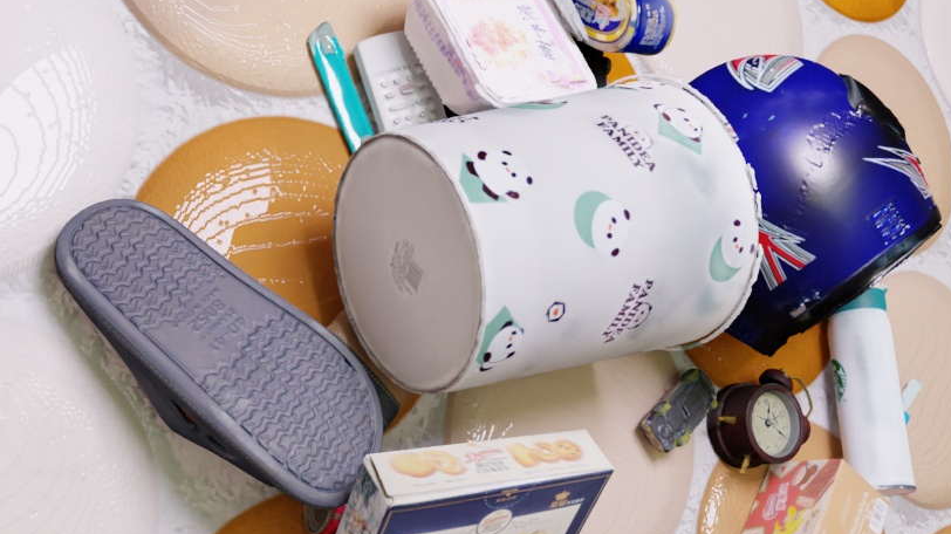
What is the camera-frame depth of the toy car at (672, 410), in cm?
98.8
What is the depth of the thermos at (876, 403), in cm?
110.5
